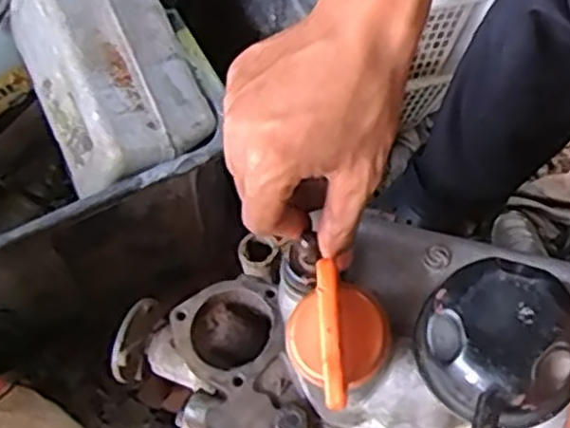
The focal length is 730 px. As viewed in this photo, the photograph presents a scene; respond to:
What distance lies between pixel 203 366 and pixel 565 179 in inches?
32.88

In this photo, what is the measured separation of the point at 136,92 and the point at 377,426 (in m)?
0.450

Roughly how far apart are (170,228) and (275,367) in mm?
426

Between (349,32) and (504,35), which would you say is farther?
(504,35)

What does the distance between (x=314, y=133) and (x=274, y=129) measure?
0.059ft

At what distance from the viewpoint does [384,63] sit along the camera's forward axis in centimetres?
32.7

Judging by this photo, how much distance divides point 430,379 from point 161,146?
0.448 m

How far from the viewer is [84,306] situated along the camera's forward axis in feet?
3.010

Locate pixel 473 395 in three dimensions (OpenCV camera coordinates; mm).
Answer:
(87, 84, 336)

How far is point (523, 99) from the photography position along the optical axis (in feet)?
2.542

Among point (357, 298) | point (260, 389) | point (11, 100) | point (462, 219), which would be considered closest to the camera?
point (357, 298)

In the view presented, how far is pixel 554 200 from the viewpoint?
3.617 feet

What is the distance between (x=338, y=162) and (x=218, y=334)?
0.208 meters

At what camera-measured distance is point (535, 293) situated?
1.119 ft

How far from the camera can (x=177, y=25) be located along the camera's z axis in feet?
2.711

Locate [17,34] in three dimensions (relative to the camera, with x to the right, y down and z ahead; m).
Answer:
(-0.297, -0.201, 0.841)

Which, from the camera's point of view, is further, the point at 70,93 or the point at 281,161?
the point at 70,93

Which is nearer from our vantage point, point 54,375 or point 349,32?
point 349,32

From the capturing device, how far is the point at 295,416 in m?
0.453

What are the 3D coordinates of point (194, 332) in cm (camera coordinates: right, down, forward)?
(-5.9, 7.9, 50.2)

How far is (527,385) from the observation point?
1.080 feet

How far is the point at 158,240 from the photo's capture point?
2.928ft

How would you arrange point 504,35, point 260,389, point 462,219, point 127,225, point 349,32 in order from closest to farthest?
point 349,32
point 260,389
point 504,35
point 127,225
point 462,219
